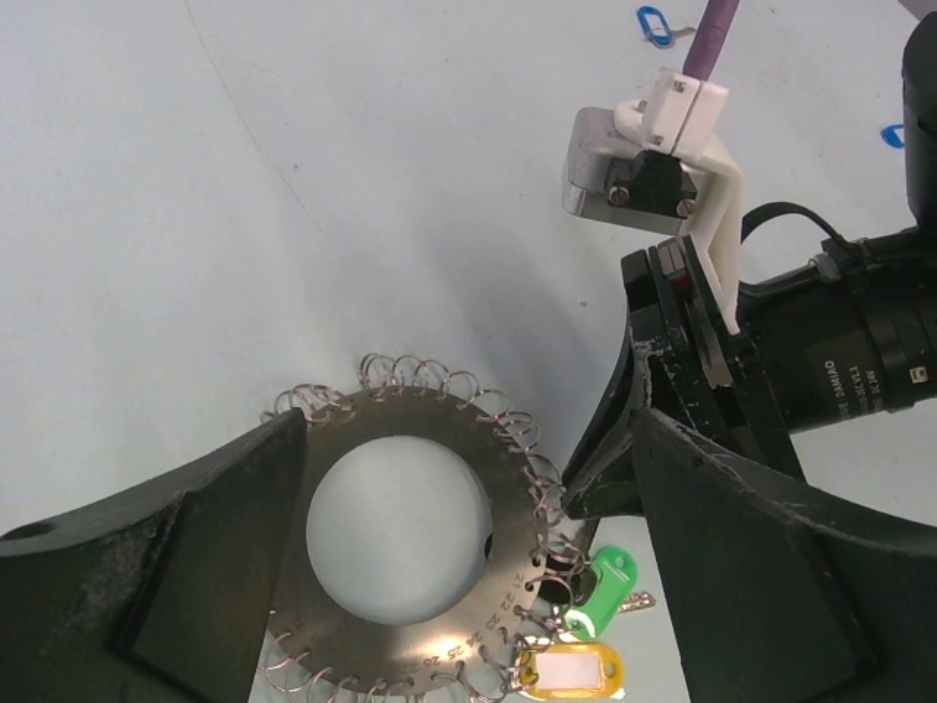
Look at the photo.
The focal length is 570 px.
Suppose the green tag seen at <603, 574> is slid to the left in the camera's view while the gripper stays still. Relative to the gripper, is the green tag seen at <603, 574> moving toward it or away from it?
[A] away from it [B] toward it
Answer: [B]
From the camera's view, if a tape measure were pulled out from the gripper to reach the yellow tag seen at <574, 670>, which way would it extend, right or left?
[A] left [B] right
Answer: [B]
